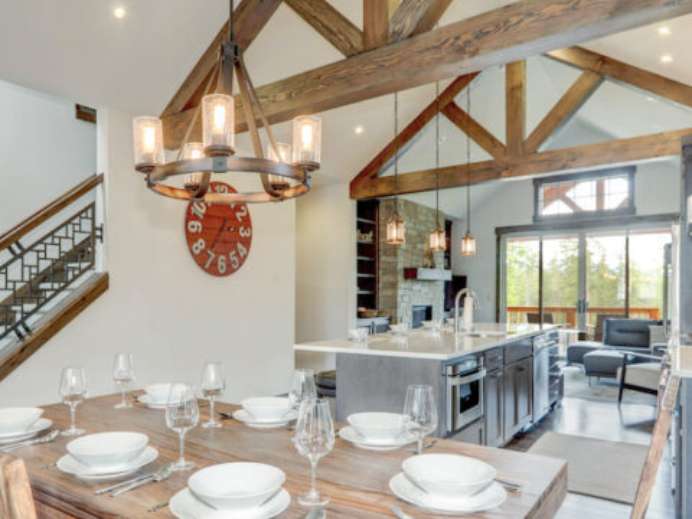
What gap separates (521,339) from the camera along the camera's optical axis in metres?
4.68

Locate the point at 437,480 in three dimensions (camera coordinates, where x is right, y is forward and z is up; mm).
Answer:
(213, 1324, -525)

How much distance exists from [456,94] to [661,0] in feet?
14.4

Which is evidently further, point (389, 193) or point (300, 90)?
point (389, 193)

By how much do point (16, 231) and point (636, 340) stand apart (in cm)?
814

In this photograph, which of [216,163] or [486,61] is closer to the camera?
[216,163]

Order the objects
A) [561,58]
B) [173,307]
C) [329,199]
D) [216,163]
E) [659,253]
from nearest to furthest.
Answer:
[216,163]
[173,307]
[561,58]
[329,199]
[659,253]

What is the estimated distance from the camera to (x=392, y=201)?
322 inches

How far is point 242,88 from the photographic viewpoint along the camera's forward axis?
8.08 feet

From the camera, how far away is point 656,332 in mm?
7945

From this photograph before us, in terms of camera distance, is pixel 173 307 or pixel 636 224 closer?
pixel 173 307

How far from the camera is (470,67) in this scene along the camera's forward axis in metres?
3.41

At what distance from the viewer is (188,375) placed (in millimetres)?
4884

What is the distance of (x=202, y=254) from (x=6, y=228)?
204 centimetres

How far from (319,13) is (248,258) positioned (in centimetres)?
257

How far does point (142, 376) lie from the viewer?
446 cm

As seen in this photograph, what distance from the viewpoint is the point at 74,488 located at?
1.35 meters

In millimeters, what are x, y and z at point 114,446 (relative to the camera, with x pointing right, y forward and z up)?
(-676, 1539, -543)

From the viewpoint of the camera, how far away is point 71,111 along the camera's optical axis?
568cm

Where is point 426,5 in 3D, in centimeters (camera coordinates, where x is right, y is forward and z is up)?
(50, 349, 162)

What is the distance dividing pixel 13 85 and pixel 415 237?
655 centimetres

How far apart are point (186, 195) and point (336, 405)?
1.99 meters

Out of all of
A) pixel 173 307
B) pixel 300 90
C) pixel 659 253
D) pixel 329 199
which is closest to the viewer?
pixel 300 90
